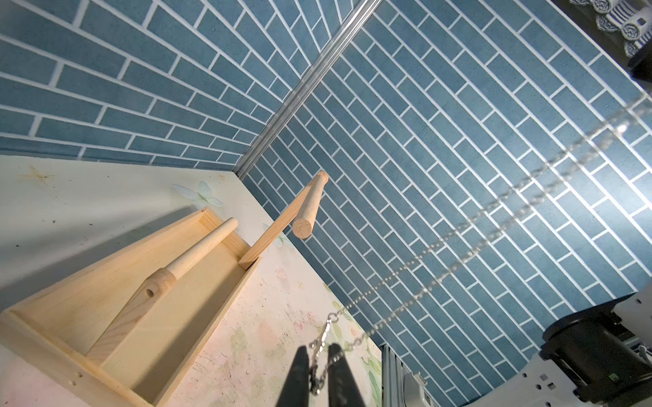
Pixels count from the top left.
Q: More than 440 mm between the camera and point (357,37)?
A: yes
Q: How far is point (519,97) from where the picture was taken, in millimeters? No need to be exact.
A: 558
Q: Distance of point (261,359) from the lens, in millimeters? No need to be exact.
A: 375
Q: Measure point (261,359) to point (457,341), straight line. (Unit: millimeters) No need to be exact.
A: 619
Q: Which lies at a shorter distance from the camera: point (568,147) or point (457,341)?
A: point (568,147)
